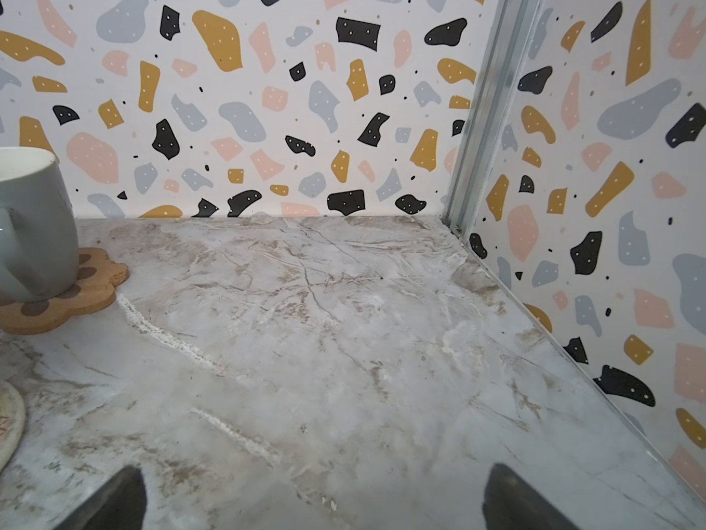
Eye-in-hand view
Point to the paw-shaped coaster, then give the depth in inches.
<40, 311>, 11.3 inches
